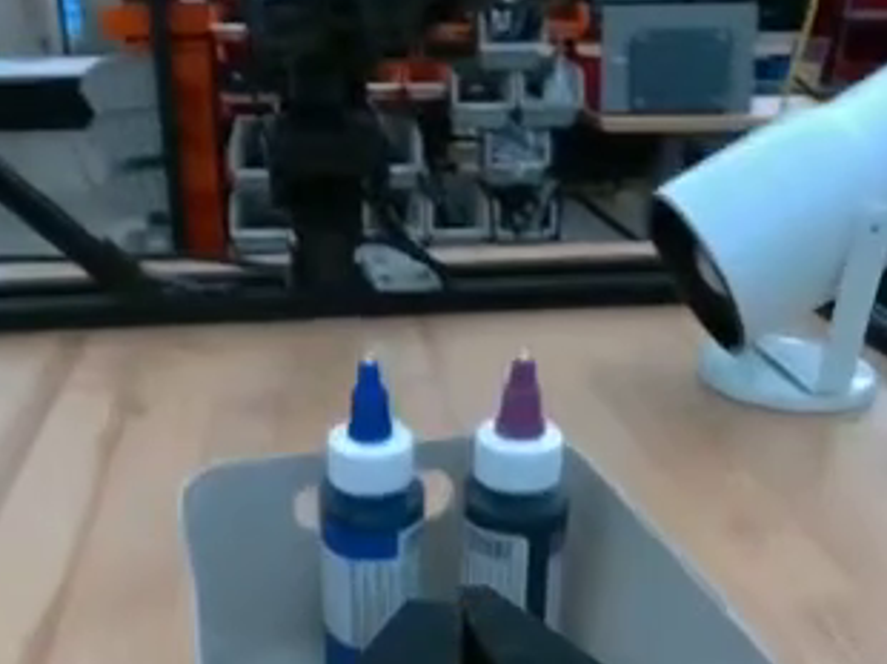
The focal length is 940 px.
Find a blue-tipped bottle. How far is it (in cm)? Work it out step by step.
Location: (370, 485)
Edges: (321, 522), (422, 522)
Span in the image = 422 - 321 = 101 px
Real span ≈ 3.2 cm
Distance from the camera = focal length · real span / span in the image = 940 · 3.2 / 101 = 29.8 cm
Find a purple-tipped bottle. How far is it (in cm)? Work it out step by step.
Location: (516, 505)
Edges: (464, 489), (565, 493)
Span in the image = √((565 - 464)² + (493 - 489)²) = 101 px
Real span ≈ 3.1 cm
Distance from the camera = focal length · real span / span in the image = 940 · 3.1 / 101 = 28.9 cm
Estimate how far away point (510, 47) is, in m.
2.021
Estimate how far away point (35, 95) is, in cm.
329.0
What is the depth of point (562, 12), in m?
2.081
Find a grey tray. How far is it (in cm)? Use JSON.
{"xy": [650, 619], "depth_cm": 27.5}
